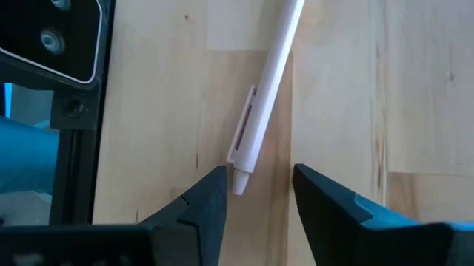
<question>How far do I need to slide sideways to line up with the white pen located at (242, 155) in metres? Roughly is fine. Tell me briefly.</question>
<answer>Probably 0.01m to the left.</answer>
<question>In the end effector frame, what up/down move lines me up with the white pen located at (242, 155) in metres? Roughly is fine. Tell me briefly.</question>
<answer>Target offset 0.01m up.</answer>
